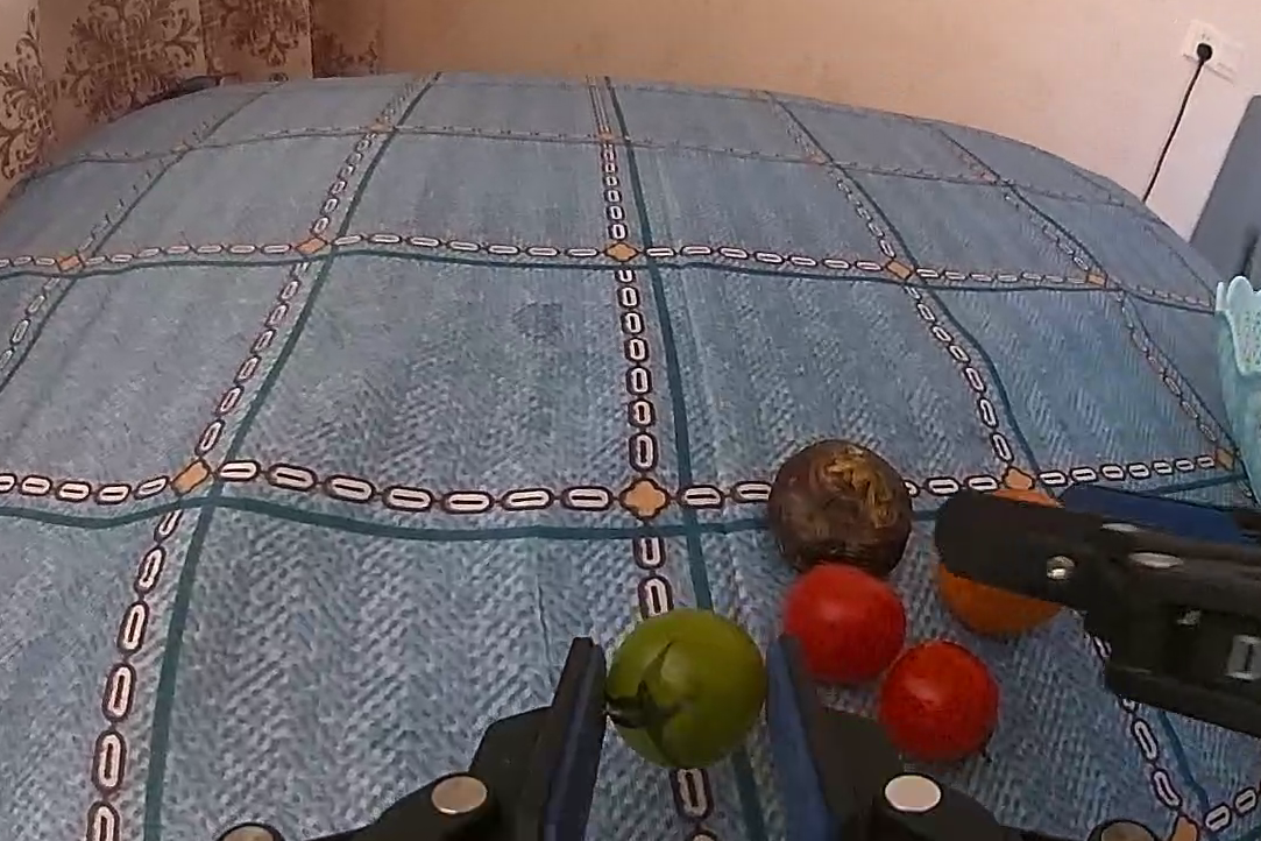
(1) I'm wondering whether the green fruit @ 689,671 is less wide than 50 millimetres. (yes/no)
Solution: yes
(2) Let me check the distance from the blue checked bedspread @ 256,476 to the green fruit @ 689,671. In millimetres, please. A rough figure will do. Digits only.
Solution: 128
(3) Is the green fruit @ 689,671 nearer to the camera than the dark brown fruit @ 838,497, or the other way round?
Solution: green fruit
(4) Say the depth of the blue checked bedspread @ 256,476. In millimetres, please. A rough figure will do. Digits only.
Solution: 164
